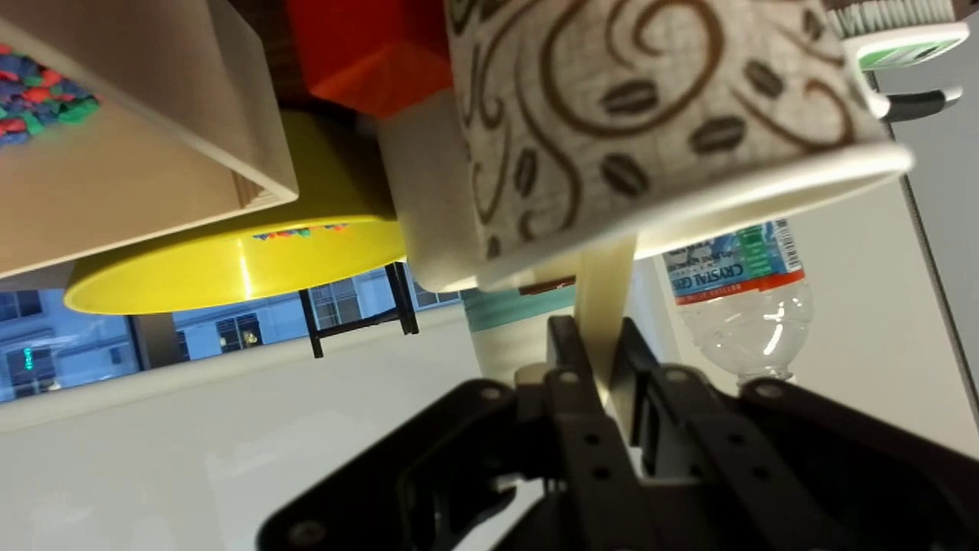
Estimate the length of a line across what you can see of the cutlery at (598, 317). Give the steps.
Real size ~ 1.2 cm
Edges: (575, 314), (622, 320)
Apparent size = sqrt((622 - 575)**2 + (320 - 314)**2) = 47 px
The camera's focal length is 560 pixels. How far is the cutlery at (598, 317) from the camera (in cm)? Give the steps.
Distance = focal length * real size / apparent size = 560 * 1.2 / 47 = 14.3 cm
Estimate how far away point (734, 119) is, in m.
0.084
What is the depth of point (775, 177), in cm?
8.2
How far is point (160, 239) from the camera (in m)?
0.208
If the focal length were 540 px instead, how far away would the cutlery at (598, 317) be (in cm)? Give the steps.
Distance = focal length * real size / apparent size = 540 * 1.2 / 47 = 13.8 cm
